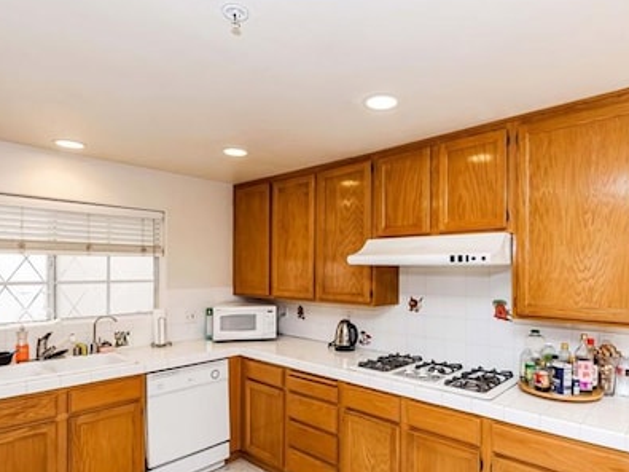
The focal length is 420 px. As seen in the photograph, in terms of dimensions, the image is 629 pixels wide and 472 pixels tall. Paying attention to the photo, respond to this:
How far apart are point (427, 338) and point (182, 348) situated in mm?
1845

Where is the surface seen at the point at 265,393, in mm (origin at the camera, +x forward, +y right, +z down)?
(3041, -352, 1164)

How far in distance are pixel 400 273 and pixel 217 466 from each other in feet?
6.45

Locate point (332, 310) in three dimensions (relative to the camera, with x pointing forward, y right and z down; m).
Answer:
(3.44, 0.16, 0.62)

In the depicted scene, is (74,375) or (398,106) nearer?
(398,106)

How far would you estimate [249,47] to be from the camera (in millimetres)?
1551

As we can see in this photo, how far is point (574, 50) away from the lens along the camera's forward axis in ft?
4.93

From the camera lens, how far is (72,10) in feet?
4.52

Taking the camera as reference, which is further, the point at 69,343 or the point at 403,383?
the point at 69,343

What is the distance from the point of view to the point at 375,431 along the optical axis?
2321 mm

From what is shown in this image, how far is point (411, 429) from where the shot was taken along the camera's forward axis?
215 centimetres

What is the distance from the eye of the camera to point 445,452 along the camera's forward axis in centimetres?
201

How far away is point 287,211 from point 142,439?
6.24ft

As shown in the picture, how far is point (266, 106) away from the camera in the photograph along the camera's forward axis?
2090mm

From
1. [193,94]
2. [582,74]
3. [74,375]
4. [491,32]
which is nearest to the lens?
[491,32]

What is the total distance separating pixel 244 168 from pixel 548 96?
2.15m

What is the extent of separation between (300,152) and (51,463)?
2341 mm

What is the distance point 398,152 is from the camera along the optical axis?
2663mm

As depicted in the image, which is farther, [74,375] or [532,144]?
[74,375]

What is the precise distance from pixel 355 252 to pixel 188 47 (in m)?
1.69

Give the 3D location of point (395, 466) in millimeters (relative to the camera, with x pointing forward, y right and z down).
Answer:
(2212, 456, 1277)

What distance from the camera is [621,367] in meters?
1.93

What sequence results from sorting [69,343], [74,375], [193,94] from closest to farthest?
1. [193,94]
2. [74,375]
3. [69,343]
